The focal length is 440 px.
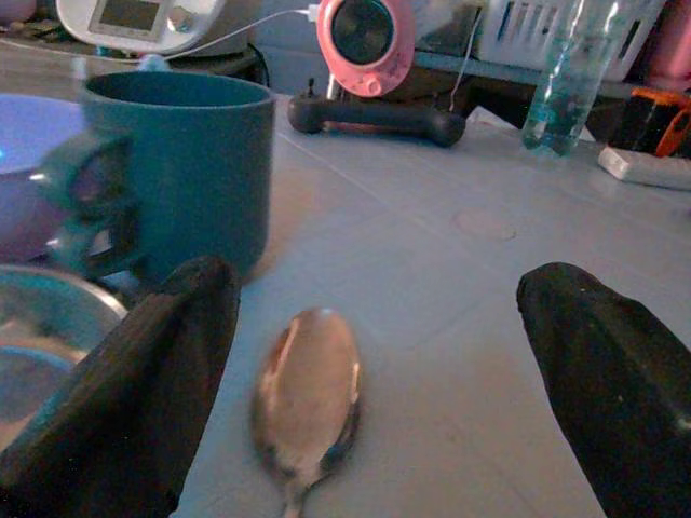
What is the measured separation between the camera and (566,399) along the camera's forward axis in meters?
0.08

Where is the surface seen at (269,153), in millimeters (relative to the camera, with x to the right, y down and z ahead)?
(-34, -45, 196)

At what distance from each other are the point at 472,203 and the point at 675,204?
221 millimetres

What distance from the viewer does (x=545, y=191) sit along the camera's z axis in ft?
1.29

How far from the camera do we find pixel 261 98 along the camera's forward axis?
205mm

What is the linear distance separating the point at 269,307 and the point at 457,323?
3.43 inches

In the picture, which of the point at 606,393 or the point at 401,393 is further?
the point at 401,393

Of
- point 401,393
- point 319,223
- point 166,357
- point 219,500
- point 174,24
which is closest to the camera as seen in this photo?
point 166,357

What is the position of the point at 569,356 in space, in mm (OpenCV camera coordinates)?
(41, 19, 79)

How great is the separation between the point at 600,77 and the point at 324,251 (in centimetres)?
38.4

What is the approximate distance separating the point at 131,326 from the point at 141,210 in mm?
112

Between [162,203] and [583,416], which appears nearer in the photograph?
[583,416]

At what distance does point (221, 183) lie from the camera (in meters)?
0.17

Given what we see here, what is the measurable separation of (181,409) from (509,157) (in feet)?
1.55

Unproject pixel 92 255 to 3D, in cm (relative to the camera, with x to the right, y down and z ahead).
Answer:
(-9.3, 0.1, 16.0)

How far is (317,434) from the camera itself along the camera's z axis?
0.14 meters

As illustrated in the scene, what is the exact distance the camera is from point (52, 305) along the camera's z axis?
0.515 feet

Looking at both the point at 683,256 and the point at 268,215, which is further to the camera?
the point at 683,256

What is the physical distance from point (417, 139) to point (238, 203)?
1.123 feet

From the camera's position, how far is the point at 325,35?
0.50 meters

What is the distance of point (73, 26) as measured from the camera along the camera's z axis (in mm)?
605

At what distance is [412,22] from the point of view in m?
0.49

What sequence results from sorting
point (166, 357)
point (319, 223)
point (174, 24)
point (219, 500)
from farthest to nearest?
point (174, 24) → point (319, 223) → point (219, 500) → point (166, 357)
